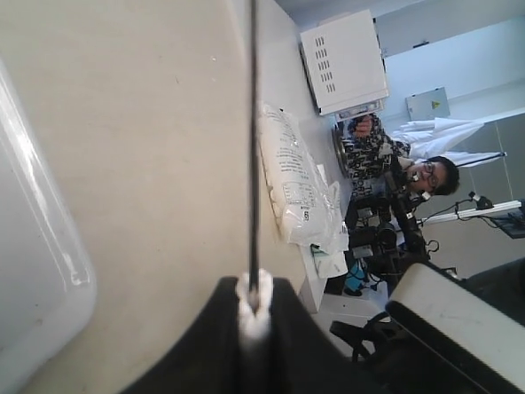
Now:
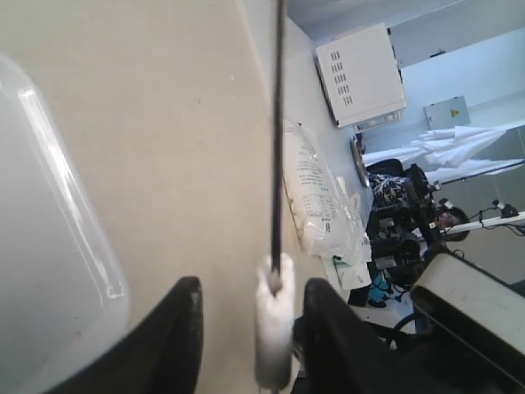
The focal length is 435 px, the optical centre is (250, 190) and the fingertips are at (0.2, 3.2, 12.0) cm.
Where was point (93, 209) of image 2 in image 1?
[58, 191]
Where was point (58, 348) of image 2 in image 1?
[15, 337]
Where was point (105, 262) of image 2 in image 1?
[69, 246]
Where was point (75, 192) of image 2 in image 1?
[39, 172]
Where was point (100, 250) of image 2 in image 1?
[65, 234]
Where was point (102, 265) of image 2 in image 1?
[66, 250]
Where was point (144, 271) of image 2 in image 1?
[114, 256]
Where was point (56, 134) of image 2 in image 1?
[19, 109]
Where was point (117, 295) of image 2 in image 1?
[82, 281]
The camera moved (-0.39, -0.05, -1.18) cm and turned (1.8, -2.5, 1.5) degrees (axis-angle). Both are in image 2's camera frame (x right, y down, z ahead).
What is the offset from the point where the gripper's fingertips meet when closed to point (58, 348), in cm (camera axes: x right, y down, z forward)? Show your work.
Same point in image 1: (15, 337)
Lens distortion: small
With the camera's turn undone = (15, 337) rotated by (-1.8, 2.5, -1.5) degrees = (41, 355)
Shift in x = 41 - 58 = -17 px
Pixels from centre = 41 - 250 = -209 px
Depth = (focal length × move right - pixels from centre × move ahead) / shift = (435 × (-0.39) - (-209) × (-1.18)) / (-17) = (-169.65 - 246.62) / (-17) = -416.27 / (-17) = 24.5 cm
Right of the camera ≈ -10.7 cm
Down from the camera ≈ 8.7 cm
From the fingertips = (right, down, depth) - fingertips = (-10.7, 8.7, 24.5) - (0.2, 3.2, 12.0) = (-10.9, 5.5, 12.5) cm
If I closed now, would that point be between the fingertips? no
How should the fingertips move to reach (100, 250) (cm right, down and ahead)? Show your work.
Same point in image 1: (65, 234)
Lens distortion: small
With the camera's turn undone = (65, 234) rotated by (-1.8, 2.5, -1.5) degrees = (88, 251)
Shift in x = 88 - 100 = -12 px
Pixels from centre = 88 - 250 = -162 px
Depth = (focal length × move right - pixels from centre × move ahead) / shift = (435 × (-0.39) - (-162) × (-1.18)) / (-12) = (-169.65 - 191.16) / (-12) = -360.81 / (-12) = 30.1 cm
Right of the camera = (x - centre x) × depth / focal length = (100 - 250) × 30.1 / 435 = -10.4 cm
Down from the camera = (y - centre y) × depth / focal length = (250 - 190) × 30.1 / 435 = 4.2 cm
From the fingertips = (right, down, depth) - fingertips = (-10.4, 4.2, 30.1) - (0.2, 3.2, 12.0) = (-10.6, 1.0, 18.1) cm
If I closed now, would that point be between the fingertips? no
